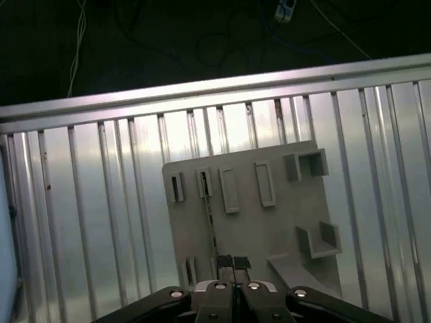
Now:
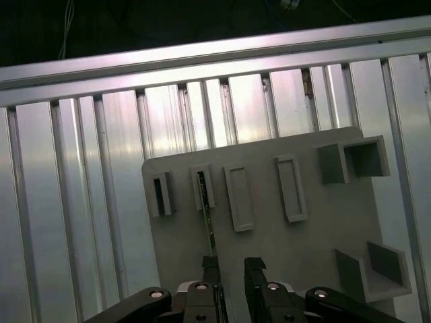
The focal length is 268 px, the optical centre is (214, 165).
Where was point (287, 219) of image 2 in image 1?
[262, 205]
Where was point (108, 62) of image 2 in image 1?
[138, 95]
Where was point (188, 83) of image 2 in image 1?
[194, 110]
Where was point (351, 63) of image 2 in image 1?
[309, 95]
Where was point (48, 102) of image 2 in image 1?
[96, 123]
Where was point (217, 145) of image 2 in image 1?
[214, 153]
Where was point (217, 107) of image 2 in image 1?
[214, 126]
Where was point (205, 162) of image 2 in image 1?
[206, 165]
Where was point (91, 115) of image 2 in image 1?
[126, 131]
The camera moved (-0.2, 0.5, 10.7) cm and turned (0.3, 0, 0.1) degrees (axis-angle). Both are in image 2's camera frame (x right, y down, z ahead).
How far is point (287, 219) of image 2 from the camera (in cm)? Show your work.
In image 1: (262, 205)
Lens distortion: small
Without the rotation = (262, 205) rotated by (-0.3, 0, -0.1) degrees = (262, 206)
Parallax in x = 262 - 287 = -25 px
Pixels from centre = 262 - 214 = 48 px
Depth = (focal length * move right - pixels from centre * move ahead) / parallax = (268 * (-0.2) - 48 * 10.7) / (-25) = (-53.6 - 513.6) / (-25) = -567.2 / (-25) = 22.7 cm
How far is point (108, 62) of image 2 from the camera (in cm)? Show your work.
In image 1: (138, 95)
Lens distortion: small
Without the rotation = (138, 95) rotated by (-0.3, 0, -0.1) degrees = (138, 97)
Parallax in y = 97 - 62 = 35 px
Pixels from centre = 97 - 165 = -68 px
Depth = (focal length * move down - pixels from centre * move ahead) / parallax = (268 * 0.5 - (-68) * 10.7) / 35 = (134 - (-727.6)) / 35 = 861.6 / 35 = 24.6 cm
